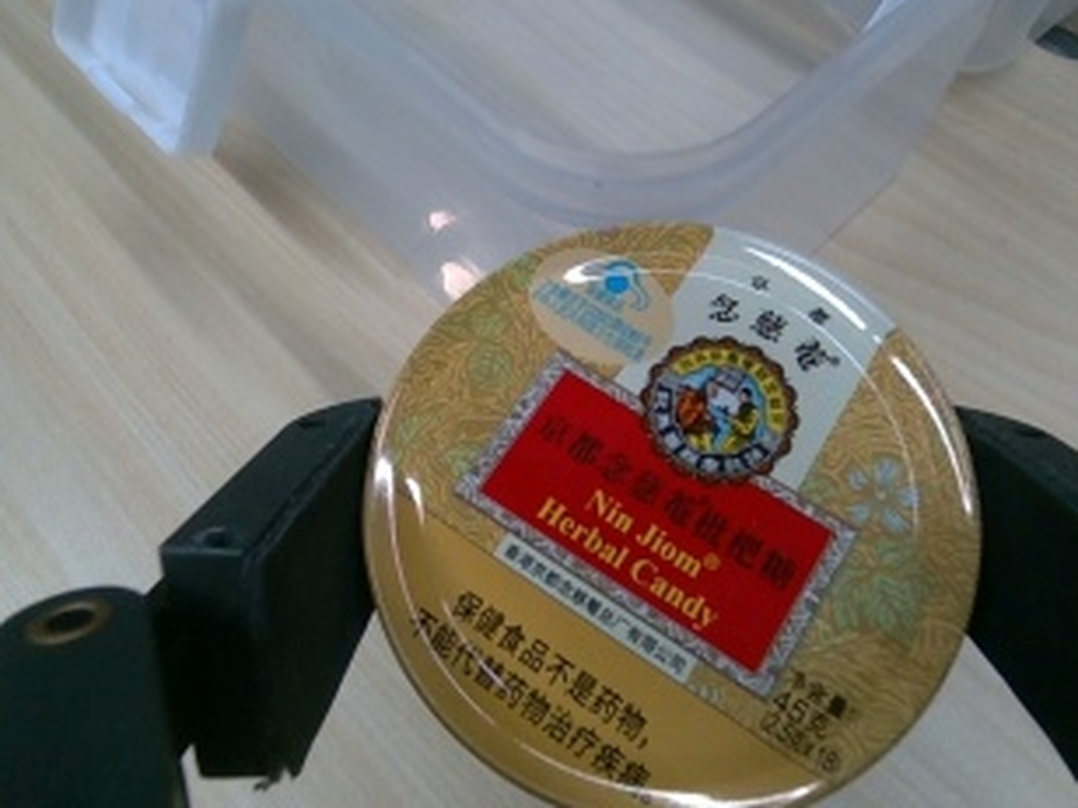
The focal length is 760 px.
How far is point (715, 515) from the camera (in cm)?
7.9
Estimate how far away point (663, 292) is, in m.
0.084
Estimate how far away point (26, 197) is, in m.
0.258
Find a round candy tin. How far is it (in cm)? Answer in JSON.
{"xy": [670, 515], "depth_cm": 7.9}
